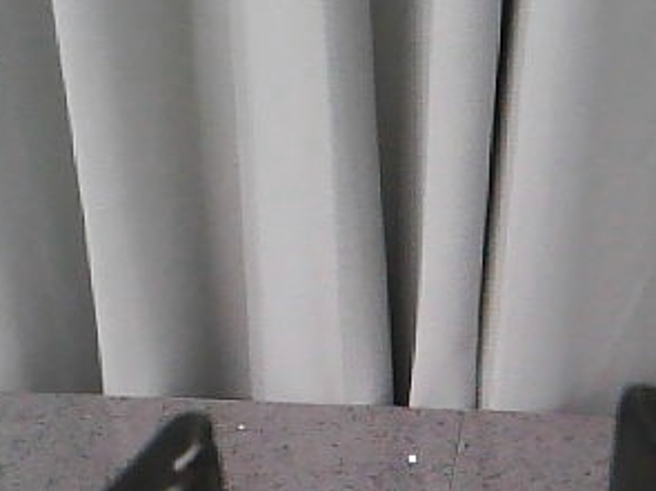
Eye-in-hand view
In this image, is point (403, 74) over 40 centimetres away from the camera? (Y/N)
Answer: Y
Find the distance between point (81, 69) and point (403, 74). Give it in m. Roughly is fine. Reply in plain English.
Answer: The segment joining point (81, 69) and point (403, 74) has a length of 0.18 metres.
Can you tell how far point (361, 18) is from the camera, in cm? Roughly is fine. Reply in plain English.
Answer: Measured from the camera, point (361, 18) is 59 centimetres away.
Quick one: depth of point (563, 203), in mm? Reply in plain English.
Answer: Point (563, 203) is at a depth of 600 millimetres.
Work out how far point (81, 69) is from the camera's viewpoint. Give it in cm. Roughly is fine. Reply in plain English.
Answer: In camera coordinates, point (81, 69) has a depth of 62 centimetres.
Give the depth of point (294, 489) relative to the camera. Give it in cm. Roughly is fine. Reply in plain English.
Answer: The distance from the camera to point (294, 489) is 62 centimetres.
